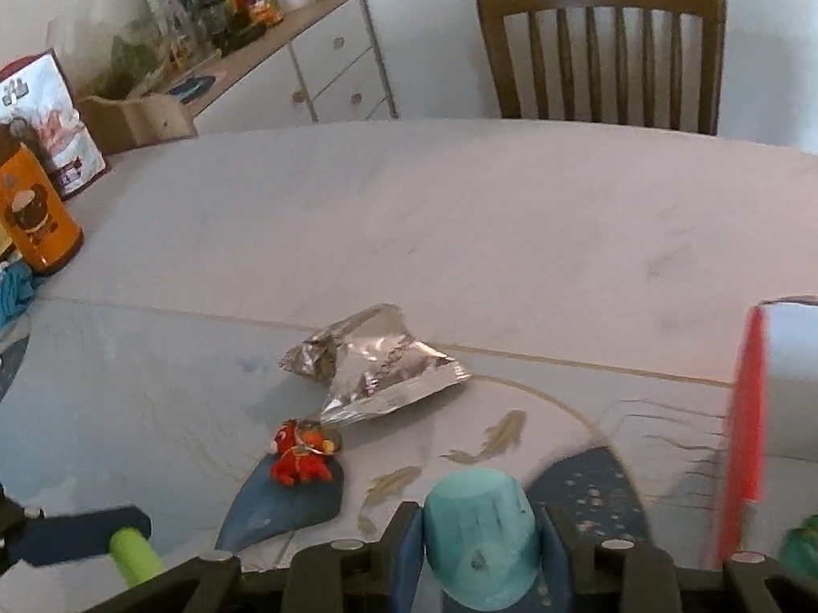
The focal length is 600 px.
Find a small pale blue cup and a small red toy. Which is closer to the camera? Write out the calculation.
Small pale blue cup: pixel (484, 545), depth ≈ 11.8 cm
Small red toy: pixel (302, 456), depth ≈ 33.0 cm
Compare the depths: 11.8 < 33.0
Closer: small pale blue cup
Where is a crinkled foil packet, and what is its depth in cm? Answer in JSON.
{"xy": [380, 373], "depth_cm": 33.8}
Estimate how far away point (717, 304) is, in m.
0.372
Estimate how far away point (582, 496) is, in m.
0.304
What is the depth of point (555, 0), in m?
0.911
